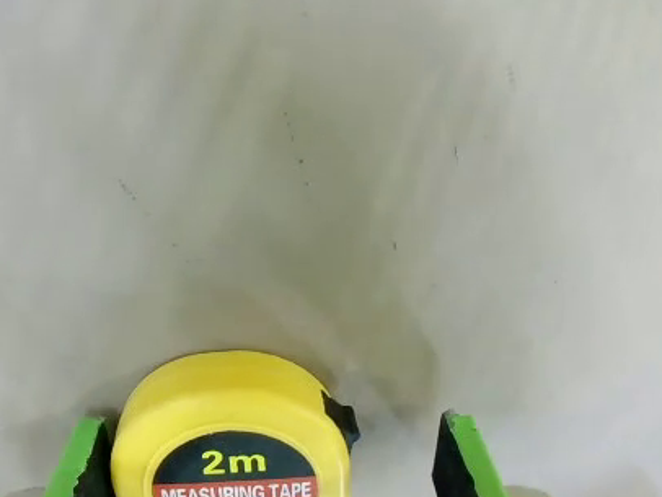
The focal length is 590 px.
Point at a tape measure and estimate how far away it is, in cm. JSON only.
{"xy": [232, 442], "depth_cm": 12.7}
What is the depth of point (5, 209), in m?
0.126
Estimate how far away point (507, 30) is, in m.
0.116
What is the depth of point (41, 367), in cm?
14.3
